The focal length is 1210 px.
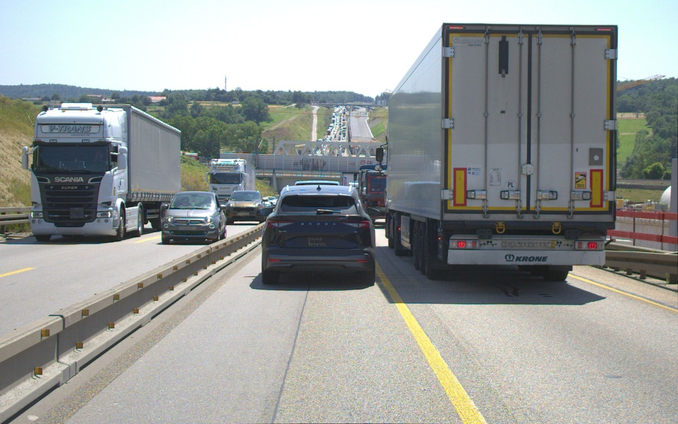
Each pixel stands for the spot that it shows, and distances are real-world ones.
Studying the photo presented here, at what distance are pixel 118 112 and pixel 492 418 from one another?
28.5m

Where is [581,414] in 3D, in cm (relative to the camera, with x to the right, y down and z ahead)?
(167, 140, 826)

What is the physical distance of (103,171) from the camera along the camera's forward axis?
3478cm

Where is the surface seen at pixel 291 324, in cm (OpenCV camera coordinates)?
(-51, 130, 1360)

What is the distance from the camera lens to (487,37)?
685 inches

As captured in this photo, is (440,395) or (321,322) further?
(321,322)

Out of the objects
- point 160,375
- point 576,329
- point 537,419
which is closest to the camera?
point 537,419

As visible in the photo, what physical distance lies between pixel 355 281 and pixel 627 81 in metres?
5.43

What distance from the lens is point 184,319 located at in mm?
14012

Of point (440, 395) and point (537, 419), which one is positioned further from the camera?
point (440, 395)

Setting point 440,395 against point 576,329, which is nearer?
point 440,395

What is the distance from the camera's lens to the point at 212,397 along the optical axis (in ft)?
28.7

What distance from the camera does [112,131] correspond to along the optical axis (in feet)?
114

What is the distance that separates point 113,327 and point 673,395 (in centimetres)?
526

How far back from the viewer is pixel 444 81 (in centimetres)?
1924

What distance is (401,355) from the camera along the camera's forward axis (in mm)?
11140

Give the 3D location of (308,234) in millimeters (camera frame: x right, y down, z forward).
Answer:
(-432, 395, 18190)

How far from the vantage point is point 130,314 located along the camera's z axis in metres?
11.8

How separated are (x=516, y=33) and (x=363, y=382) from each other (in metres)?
9.08

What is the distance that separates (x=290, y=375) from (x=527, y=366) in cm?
210

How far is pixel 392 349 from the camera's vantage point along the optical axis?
11.7m

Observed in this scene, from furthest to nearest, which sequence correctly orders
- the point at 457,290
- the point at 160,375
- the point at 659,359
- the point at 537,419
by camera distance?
the point at 457,290, the point at 659,359, the point at 160,375, the point at 537,419

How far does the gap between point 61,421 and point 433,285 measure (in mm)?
12005
